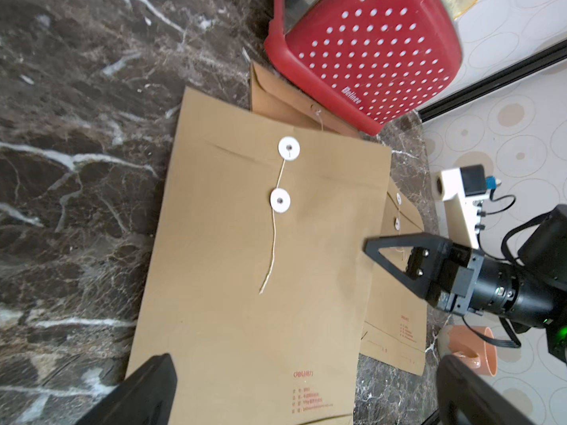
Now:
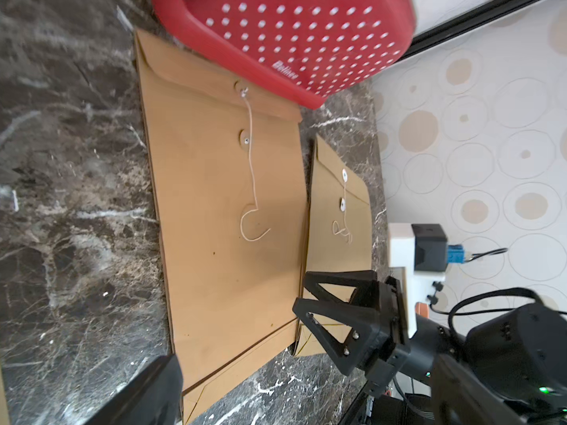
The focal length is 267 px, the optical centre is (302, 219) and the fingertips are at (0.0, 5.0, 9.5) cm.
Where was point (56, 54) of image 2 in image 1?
[208, 68]
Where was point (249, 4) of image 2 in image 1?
[331, 39]
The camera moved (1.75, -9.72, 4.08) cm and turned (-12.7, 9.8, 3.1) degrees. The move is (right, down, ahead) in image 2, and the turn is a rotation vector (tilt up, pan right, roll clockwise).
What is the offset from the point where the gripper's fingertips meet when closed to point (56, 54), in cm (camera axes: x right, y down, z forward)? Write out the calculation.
In image 1: (208, 68)
Lens distortion: small, but non-square pixels can throw off triangulation
Estimated depth ≈ 19.3 cm
Right of the camera ≈ -17.9 cm
Down from the camera ≈ -11.2 cm
From the fingertips = (right, down, depth) − fingertips = (-17.9, -11.2, 19.3) − (0.0, 5.0, 9.5) = (-17.9, -16.2, 9.8) cm
Between the fingers? no
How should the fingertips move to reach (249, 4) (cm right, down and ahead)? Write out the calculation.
In image 1: (331, 39)
Lens distortion: small, but non-square pixels can throw off triangulation
Estimated depth ≈ 23.3 cm
Right of the camera ≈ -4.6 cm
Down from the camera ≈ -17.7 cm
From the fingertips = (right, down, depth) − fingertips = (-4.6, -17.7, 23.3) − (0.0, 5.0, 9.5) = (-4.6, -22.7, 13.8) cm
Between the fingers? no
